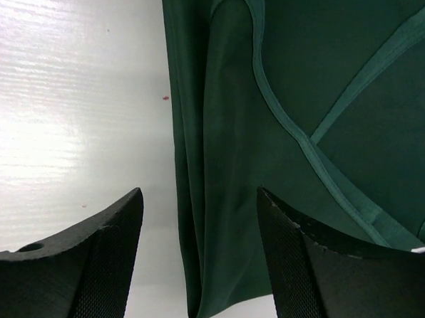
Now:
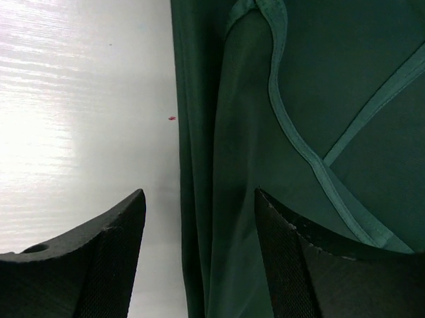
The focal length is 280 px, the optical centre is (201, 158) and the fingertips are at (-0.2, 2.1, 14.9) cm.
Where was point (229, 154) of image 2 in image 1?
[218, 130]
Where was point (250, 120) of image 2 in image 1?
[237, 97]
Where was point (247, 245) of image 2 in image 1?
[240, 219]
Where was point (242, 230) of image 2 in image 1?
[233, 203]
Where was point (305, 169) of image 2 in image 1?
[293, 146]
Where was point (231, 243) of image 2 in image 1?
[222, 219]
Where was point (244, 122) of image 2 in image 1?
[231, 99]
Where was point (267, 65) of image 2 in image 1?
[249, 43]
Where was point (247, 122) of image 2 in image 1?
[234, 99]
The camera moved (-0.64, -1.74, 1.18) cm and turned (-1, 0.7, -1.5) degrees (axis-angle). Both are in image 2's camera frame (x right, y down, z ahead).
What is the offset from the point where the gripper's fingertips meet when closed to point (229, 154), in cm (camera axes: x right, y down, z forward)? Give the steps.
In image 1: (218, 130)
Lens distortion: small
Corrected for the turn = (218, 130) rotated by (1, -0.7, 1.5) degrees = (215, 125)
Shift in y = 125 - 154 = -29 px
Pixels from centre = 125 - 158 = -33 px
Depth = (focal length * move down - pixels from centre * move ahead) / shift = (280 * (-1.74) - (-33) * 1.18) / (-29) = (-487.2 - (-38.94)) / (-29) = -448.26 / (-29) = 15.5 cm
Right of the camera = (x - centre x) * depth / focal length = (229 - 201) * 15.5 / 280 = 1.6 cm
Down from the camera = (y - centre y) * depth / focal length = (154 - 158) * 15.5 / 280 = -0.2 cm
Offset = (right, down, depth) - fingertips = (1.6, -0.2, 15.5) - (-0.2, 2.1, 14.9) = (1.8, -2.3, 0.6) cm
Would closing now pinch that exact spot? no
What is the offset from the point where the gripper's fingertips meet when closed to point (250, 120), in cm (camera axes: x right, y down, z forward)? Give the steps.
In image 1: (237, 97)
Lens distortion: small
Corrected for the turn = (237, 97) rotated by (1, -0.7, 1.5) degrees = (235, 93)
Shift in y = 93 - 120 = -27 px
Pixels from centre = 93 - 158 = -65 px
Depth = (focal length * move down - pixels from centre * move ahead) / shift = (280 * (-1.74) - (-65) * 1.18) / (-27) = (-487.2 - (-76.7)) / (-27) = -410.5 / (-27) = 15.2 cm
Right of the camera = (x - centre x) * depth / focal length = (250 - 201) * 15.2 / 280 = 2.7 cm
Down from the camera = (y - centre y) * depth / focal length = (120 - 158) * 15.2 / 280 = -2.1 cm
Offset = (right, down, depth) - fingertips = (2.7, -2.1, 15.2) - (-0.2, 2.1, 14.9) = (2.9, -4.2, 0.3) cm
Would closing now pinch that exact spot? no
